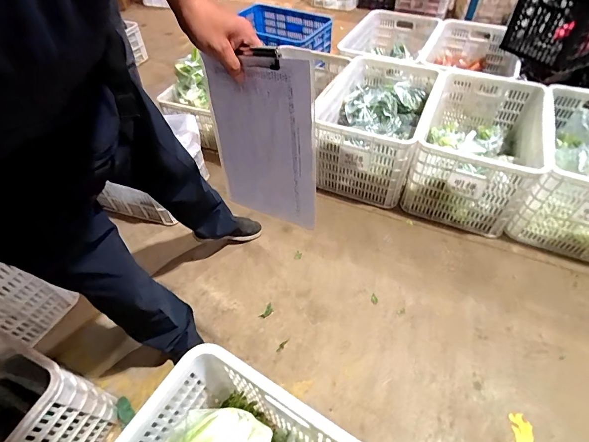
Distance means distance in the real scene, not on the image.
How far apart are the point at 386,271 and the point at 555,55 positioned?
1141 mm

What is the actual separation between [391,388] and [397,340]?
14.1cm

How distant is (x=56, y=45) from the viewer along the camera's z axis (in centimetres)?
26.5

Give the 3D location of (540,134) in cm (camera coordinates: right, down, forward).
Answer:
(86.1, -30.1, 116.7)

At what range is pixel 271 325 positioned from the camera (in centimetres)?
109.0

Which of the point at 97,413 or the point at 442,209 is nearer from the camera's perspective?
the point at 97,413

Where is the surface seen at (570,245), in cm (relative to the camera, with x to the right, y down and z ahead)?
(96.4, 8.5, 116.7)

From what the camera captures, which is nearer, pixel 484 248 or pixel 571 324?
pixel 571 324

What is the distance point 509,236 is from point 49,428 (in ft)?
4.869

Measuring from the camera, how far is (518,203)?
3.708ft

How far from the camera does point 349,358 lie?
100.6 centimetres

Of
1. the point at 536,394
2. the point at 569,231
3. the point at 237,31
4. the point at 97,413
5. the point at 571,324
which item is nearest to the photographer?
the point at 237,31

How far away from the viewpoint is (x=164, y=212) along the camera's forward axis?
1289 millimetres

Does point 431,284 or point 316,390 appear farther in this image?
point 431,284

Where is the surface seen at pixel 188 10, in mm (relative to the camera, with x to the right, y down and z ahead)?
(-144, -285, 451)

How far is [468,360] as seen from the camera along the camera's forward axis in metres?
0.991

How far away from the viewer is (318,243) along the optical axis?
1.283 metres

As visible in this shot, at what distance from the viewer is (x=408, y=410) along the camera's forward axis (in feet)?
3.006

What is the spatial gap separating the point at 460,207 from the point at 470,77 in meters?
0.612

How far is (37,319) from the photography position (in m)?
1.038

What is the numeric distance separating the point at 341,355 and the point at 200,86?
1324 millimetres

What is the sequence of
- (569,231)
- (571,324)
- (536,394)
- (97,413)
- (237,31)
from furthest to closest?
(569,231)
(571,324)
(536,394)
(97,413)
(237,31)

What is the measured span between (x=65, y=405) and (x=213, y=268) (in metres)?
0.581
